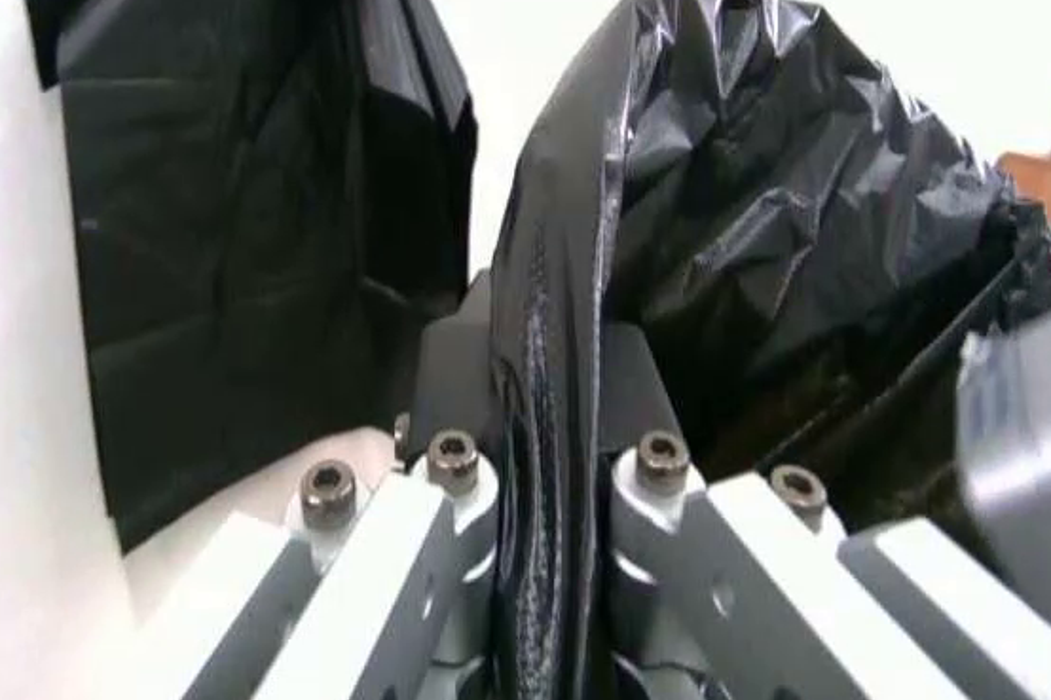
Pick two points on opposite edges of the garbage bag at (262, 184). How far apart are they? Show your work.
Real span: about 24.9 cm
Edges: (74, 215), (472, 151)
Apparent span = sqrt((472 - 74)^2 + (215 - 151)^2) = 403 px
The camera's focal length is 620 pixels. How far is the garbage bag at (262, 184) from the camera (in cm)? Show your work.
Distance from the camera = focal length * real span / apparent span = 620 * 24.9 / 403 = 38.3 cm
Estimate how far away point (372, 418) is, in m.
0.56
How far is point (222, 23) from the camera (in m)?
0.39
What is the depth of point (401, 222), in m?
0.48
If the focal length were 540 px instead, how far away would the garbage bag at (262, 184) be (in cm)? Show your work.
Distance from the camera = focal length * real span / apparent span = 540 * 24.9 / 403 = 33.4 cm
